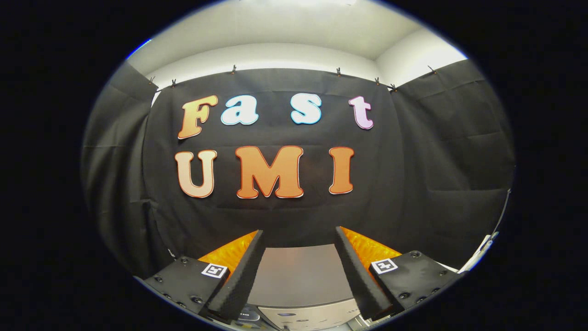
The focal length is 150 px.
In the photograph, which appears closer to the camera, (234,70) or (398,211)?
(234,70)

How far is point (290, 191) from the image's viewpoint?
2.745ft

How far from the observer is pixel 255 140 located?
32.53 inches

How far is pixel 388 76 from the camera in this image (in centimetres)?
110.6

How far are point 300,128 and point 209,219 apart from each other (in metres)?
0.880

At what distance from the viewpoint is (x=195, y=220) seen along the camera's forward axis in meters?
0.752

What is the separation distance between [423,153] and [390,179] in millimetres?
385

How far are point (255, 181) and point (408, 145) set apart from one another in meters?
1.199

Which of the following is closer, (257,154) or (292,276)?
(292,276)

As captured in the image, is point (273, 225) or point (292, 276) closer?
point (292, 276)

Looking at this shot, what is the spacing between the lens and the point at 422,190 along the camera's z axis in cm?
82.5

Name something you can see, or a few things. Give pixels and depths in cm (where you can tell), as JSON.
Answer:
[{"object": "bright ceiling", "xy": [298, 22]}, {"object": "black cloth booth wall", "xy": [437, 161]}, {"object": "silver washing machine", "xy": [298, 276], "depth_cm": 31.9}]

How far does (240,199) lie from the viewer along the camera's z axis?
2.616 feet

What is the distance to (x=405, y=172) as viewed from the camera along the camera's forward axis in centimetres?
97.6

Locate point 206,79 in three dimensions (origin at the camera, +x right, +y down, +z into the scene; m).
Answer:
(-0.739, -0.814, 0.785)

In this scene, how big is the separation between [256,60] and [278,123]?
0.792 metres

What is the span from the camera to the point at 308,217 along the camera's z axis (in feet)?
2.800

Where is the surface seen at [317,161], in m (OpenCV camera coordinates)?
(0.112, -0.043, 0.870)
